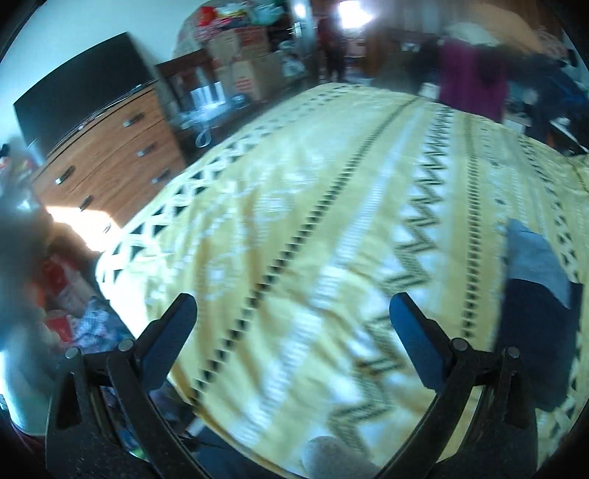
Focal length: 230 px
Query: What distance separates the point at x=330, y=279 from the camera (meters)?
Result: Around 0.343 m.
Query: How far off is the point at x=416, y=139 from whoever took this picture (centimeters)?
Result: Estimated at 58.3 cm.
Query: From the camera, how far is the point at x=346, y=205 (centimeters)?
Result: I'd say 44.5 cm.
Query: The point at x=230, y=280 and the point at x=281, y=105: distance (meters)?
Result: Straight line: 0.825 m.
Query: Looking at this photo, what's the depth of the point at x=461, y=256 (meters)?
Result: Roughly 0.322 m from the viewpoint.
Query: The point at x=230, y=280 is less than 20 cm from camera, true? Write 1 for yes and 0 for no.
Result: 0
